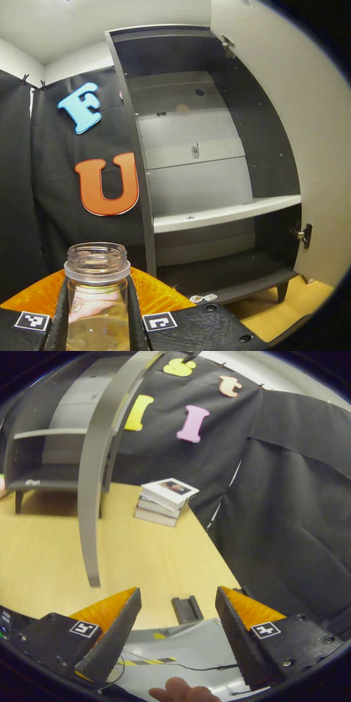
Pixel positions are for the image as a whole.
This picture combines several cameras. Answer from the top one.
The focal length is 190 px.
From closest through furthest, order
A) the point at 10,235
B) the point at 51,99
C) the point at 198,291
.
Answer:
the point at 198,291, the point at 10,235, the point at 51,99

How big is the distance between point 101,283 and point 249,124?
24.20 inches

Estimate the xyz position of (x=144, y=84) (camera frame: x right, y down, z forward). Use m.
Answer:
(-0.088, -0.404, 0.660)

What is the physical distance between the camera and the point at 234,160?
0.634 metres

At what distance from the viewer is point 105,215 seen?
748 millimetres

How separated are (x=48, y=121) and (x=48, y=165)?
31.9 centimetres

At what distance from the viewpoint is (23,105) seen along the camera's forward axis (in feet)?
2.494

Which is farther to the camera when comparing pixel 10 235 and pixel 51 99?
pixel 51 99

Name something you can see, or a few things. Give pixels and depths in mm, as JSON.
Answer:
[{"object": "cabinet", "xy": [198, 165], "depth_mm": 612}, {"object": "white shelf", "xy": [228, 213], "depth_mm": 346}]

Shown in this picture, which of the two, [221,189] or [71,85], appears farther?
[71,85]

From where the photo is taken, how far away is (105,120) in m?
0.877

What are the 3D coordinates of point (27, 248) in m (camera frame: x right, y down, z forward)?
(-0.664, 0.406, 0.616)

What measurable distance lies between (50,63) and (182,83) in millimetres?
1957

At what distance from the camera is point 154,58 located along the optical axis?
1.829 feet

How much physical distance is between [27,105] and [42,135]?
272mm

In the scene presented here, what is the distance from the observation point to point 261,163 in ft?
1.770

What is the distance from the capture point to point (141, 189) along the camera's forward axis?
11.82 inches

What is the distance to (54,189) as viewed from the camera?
0.769m
